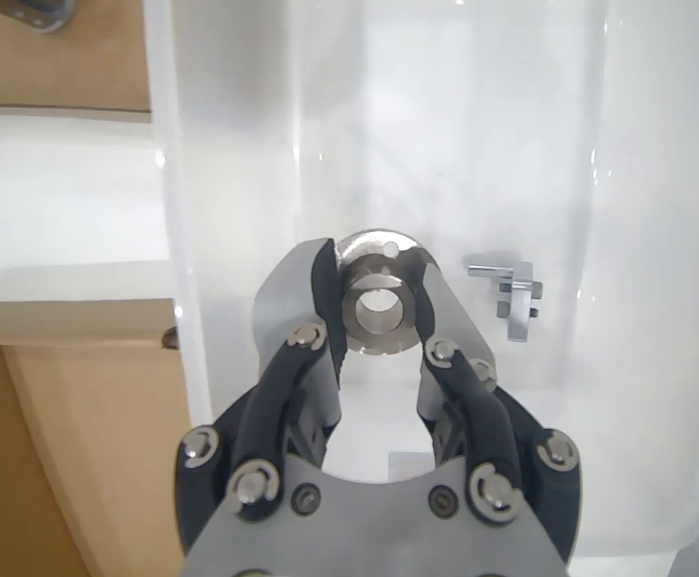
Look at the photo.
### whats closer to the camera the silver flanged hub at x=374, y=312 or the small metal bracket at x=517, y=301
the silver flanged hub

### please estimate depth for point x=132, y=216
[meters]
0.200 meters

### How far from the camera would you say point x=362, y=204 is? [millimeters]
186 millimeters

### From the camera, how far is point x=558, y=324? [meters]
0.192 meters

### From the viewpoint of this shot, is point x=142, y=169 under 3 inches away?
no

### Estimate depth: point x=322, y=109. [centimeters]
17.6 centimeters

